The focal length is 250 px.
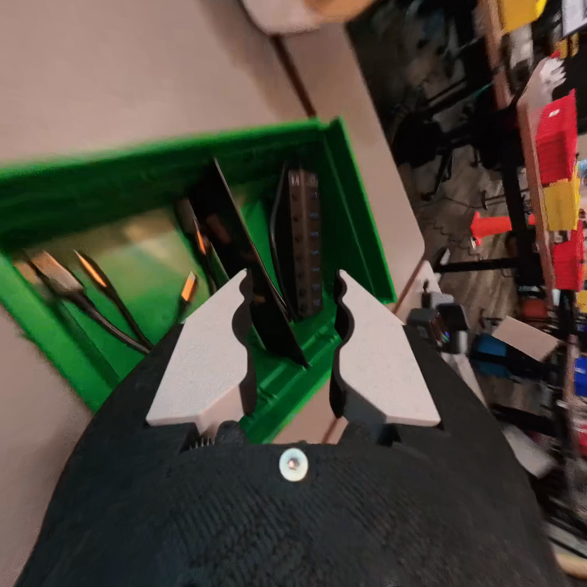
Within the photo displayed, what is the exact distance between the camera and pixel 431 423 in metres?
0.06

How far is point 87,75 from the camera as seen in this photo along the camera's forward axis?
0.20 m

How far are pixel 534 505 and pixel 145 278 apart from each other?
26.4 cm

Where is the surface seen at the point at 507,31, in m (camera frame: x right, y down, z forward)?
(0.896, -1.098, 1.032)

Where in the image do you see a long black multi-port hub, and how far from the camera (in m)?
(304, 244), 0.288 m

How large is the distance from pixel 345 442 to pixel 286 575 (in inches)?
0.94

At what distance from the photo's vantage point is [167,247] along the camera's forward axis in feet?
0.79

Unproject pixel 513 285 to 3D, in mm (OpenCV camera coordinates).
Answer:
(3582, -127, 4010)

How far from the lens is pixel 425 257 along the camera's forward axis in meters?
2.13

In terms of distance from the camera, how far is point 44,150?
18.8 centimetres

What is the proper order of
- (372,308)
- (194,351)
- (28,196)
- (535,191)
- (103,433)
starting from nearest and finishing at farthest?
(103,433) < (194,351) < (372,308) < (28,196) < (535,191)

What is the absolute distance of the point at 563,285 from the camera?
1.49m

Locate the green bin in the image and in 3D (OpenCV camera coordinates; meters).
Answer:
(356, 203), at (0.071, -0.102, 0.279)

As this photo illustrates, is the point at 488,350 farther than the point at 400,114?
Yes

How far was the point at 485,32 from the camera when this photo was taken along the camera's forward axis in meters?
0.97

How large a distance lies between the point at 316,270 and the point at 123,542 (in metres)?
0.28

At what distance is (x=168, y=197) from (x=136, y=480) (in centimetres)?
22.7

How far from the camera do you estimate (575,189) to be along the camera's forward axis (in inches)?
51.50

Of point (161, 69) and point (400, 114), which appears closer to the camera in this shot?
point (161, 69)
